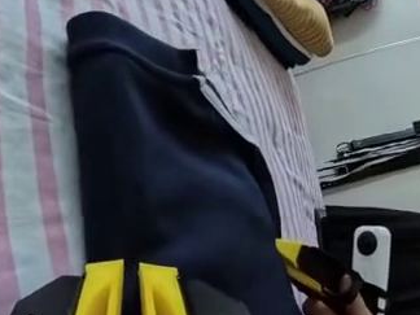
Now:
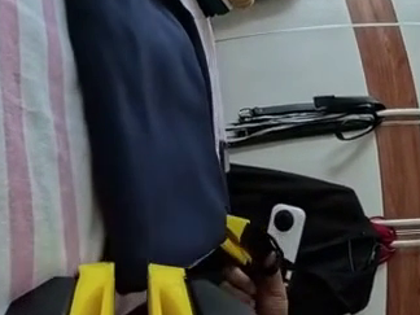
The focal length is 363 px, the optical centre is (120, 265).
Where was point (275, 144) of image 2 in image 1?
[376, 179]
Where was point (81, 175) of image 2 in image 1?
out of view
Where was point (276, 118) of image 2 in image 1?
[376, 150]
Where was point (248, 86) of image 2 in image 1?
[343, 118]
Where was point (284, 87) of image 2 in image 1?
[381, 114]
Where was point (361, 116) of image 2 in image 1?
out of view
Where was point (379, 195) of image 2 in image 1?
out of view
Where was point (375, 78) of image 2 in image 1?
out of view
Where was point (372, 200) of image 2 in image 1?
out of view
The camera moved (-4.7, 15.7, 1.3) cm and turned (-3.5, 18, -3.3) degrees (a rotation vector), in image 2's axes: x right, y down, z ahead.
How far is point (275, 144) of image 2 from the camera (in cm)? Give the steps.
Match in image 1: (376, 179)
Lens distortion: too large to triangulate
Depth by eye ≈ 160.9 cm
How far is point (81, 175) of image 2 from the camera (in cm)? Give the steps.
Match in image 1: out of view, so can't triangulate
Depth by eye ≈ 19.3 cm
